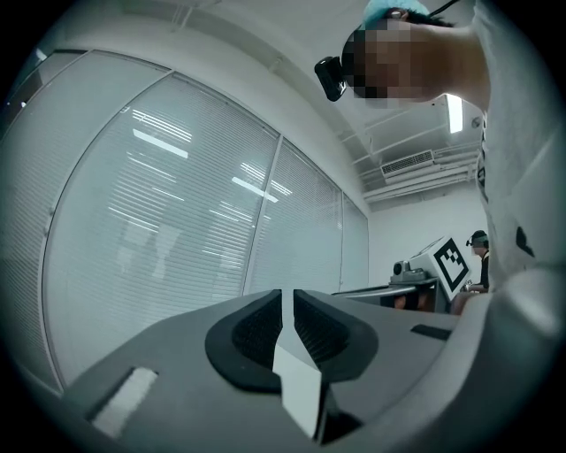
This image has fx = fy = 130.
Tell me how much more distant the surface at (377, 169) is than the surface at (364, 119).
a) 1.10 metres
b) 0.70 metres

b

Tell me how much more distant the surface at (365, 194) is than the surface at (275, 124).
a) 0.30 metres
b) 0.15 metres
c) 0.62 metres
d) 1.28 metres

d

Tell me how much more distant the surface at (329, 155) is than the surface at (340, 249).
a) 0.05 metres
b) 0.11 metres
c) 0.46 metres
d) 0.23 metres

d

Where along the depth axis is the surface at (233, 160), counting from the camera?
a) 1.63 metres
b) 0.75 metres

b

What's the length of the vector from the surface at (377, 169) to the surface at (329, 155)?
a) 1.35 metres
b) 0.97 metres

a

